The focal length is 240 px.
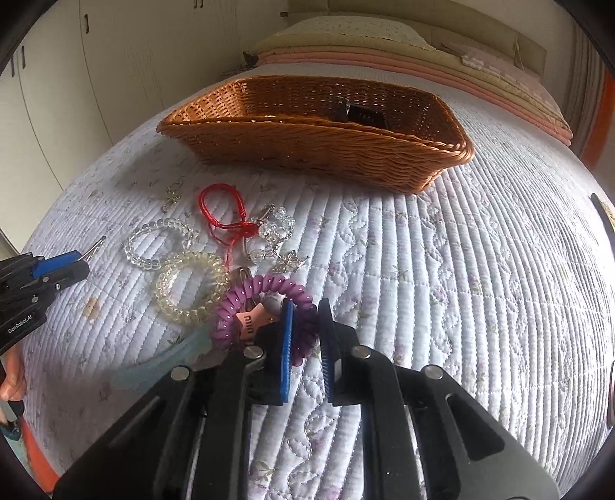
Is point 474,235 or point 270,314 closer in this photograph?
point 270,314

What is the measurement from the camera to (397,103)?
0.245 metres

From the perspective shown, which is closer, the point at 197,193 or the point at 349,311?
the point at 349,311

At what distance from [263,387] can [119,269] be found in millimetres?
162

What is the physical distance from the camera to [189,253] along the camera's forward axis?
156 mm

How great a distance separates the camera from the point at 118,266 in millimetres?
150

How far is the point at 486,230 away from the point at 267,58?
119.1 cm

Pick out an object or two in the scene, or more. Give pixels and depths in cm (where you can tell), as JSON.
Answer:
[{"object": "red cord", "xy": [218, 212]}, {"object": "clear bead bracelet", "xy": [153, 239]}, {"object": "purple coil hair tie", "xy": [265, 296]}, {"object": "wicker basket", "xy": [307, 153], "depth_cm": 17.7}, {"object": "yellow bead bracelet", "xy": [190, 287]}]

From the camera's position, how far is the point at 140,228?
176 mm

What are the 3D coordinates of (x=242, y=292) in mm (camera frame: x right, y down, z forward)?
(-35, 23, 124)

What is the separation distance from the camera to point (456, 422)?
46 mm

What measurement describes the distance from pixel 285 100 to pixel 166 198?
0.208 meters

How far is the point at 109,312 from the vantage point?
0.408 feet

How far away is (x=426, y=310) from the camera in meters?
0.124

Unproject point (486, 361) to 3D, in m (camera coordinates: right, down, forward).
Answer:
(0.107, 0.066, 0.099)

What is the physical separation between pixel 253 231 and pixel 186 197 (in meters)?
0.097

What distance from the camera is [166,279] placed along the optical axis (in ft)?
0.472

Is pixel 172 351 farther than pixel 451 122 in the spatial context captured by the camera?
No
